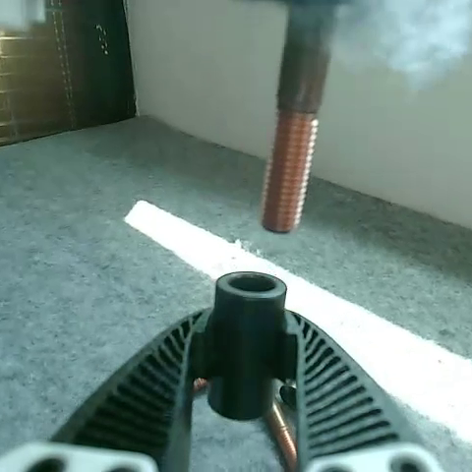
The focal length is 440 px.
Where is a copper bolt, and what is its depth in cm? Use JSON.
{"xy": [296, 128], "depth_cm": 9.3}
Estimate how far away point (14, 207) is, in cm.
46.2
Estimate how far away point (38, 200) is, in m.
0.480
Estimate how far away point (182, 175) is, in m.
0.553
